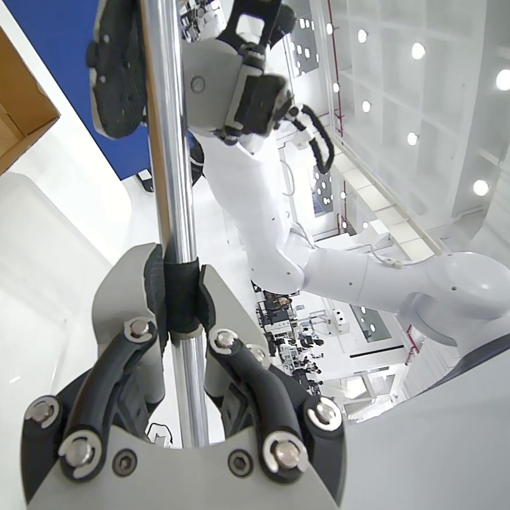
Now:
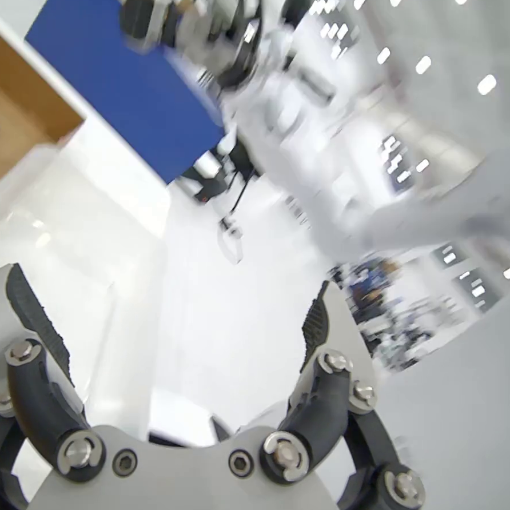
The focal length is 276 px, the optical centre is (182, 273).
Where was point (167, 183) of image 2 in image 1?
[124, 179]
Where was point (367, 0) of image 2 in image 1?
[333, 33]
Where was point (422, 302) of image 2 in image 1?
[319, 312]
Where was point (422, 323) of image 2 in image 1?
[315, 330]
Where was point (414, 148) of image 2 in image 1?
[339, 179]
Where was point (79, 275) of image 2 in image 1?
[33, 315]
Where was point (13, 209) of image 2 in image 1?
out of view
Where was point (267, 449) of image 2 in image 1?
on the gripper
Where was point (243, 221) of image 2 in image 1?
hidden
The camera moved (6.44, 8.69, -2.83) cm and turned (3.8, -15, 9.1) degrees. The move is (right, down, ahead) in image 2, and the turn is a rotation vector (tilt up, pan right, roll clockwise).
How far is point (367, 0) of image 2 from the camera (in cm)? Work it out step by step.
Match in image 1: (333, 33)
Lens distortion: too large to triangulate
Depth by eye ~ 490.6 cm
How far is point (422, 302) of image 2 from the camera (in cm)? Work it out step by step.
Match in image 1: (319, 312)
Lens distortion: too large to triangulate
Depth by eye ~ 549.7 cm
